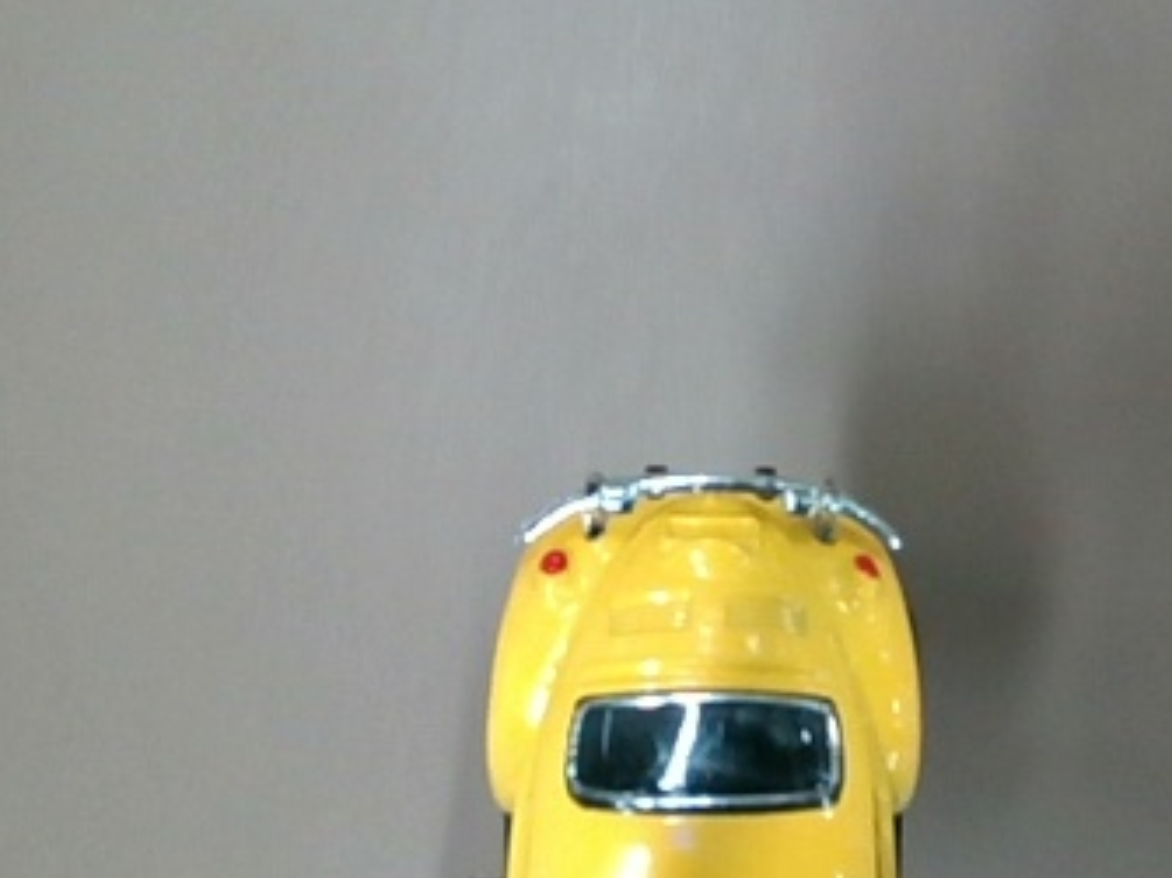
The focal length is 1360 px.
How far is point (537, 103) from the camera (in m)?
0.31
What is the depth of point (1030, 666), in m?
0.33
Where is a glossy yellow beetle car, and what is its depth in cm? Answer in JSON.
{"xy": [701, 687], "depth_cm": 12.9}
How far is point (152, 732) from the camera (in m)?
0.34
